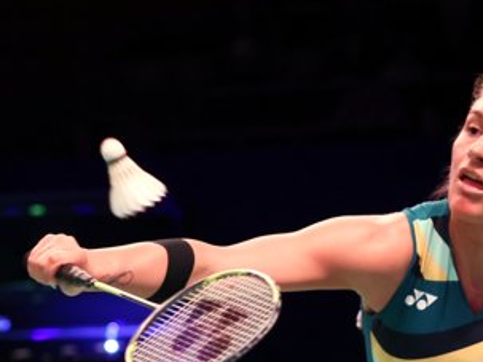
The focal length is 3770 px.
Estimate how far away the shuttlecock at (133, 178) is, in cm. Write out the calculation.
Edges: (100, 143), (161, 202)
Real size ~ 13.9 cm
Size in pixels = sqrt((161 - 100)**2 + (202 - 143)**2) = 85 px
Depth = focal length * real size / size in pixels = 3770 * 13.9 / 85 = 616.5 cm
